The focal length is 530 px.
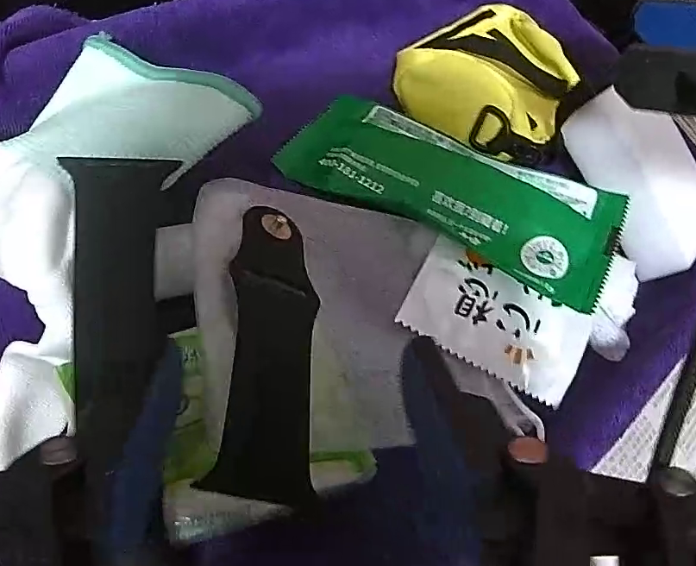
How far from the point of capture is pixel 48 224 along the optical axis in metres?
0.114

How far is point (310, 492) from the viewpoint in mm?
129

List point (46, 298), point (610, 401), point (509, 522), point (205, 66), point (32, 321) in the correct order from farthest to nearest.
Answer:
point (205, 66)
point (610, 401)
point (32, 321)
point (46, 298)
point (509, 522)

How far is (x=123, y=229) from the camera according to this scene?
0.122m

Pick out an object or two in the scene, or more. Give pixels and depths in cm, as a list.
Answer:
- white printed sachet [499,331]: 16.2 cm
- yellow pouch [499,81]: 19.0 cm
- white sponge block [637,185]: 19.0 cm
- purple towel [353,21]: 21.8 cm
- black watch strap [262,349]: 13.0 cm
- mint cuff [128,116]: 13.5 cm

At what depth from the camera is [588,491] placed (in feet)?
0.255

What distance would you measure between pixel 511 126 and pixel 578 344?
85mm

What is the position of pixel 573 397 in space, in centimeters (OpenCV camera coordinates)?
(8.1, 4.2, 17.5)

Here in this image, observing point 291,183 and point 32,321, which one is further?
point 291,183

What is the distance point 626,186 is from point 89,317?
7.79 inches

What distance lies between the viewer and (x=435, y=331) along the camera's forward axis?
6.24 inches

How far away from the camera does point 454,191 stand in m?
0.179

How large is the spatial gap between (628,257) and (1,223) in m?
0.230

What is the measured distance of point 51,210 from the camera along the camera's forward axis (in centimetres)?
11.5

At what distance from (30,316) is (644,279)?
237 millimetres

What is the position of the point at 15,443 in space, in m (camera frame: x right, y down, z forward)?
(-0.081, 0.044, 0.110)

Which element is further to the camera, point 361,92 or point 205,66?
point 361,92

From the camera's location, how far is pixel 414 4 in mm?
228
